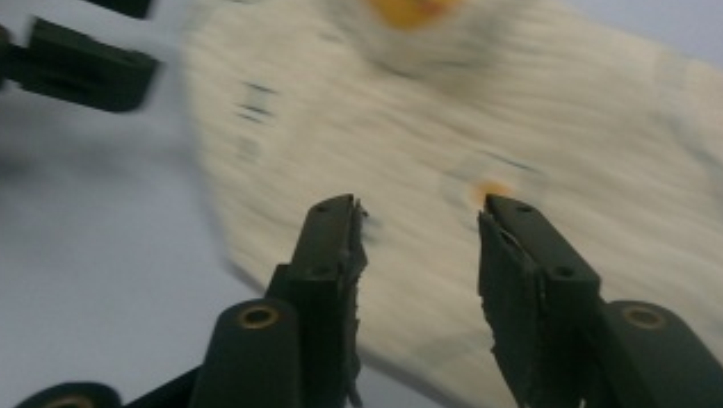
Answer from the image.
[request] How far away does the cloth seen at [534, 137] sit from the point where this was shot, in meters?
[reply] 0.179 meters
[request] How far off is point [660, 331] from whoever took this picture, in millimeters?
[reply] 66 millimeters
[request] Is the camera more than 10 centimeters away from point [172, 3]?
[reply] Yes
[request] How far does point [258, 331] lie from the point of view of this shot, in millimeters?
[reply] 70 millimeters
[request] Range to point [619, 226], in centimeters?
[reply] 15.6 centimeters
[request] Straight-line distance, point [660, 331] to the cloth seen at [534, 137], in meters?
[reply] 0.122 meters
